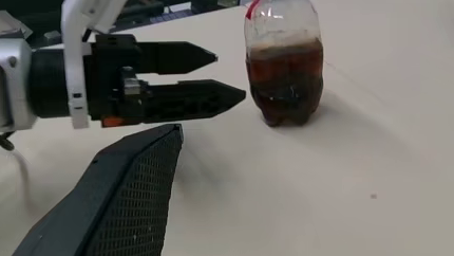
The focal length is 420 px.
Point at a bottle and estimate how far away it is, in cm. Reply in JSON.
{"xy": [283, 43], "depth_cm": 35.5}
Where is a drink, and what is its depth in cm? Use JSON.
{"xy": [283, 73], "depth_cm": 36.5}
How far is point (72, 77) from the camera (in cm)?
26.8
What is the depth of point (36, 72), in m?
0.275
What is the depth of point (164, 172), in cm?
8.9
